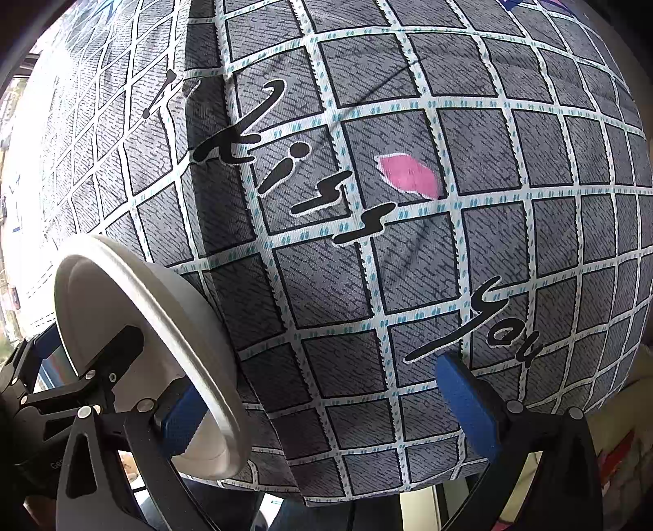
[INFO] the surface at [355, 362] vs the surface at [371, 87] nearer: surface at [371, 87]
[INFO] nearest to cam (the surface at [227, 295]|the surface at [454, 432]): surface at [227, 295]
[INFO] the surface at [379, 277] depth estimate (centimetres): 13.0
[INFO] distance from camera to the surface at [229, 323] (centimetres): 13.6
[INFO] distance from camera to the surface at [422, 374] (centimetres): 14.6
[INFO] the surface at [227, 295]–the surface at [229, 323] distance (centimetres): 1.7
